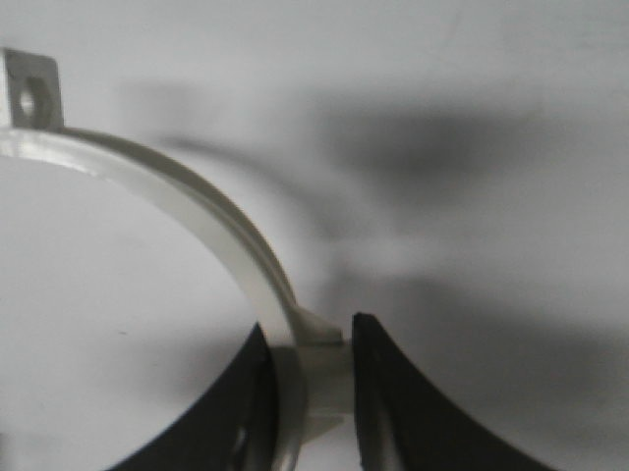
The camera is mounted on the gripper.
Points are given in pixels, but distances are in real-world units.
The direct distance between point (598, 267) and point (461, 189) works out to 0.050 m.
The picture puts point (612, 100) at a depth of 0.148 m.
Measured in 3D, the distance from point (207, 349) to point (73, 297) is 0.046 m.
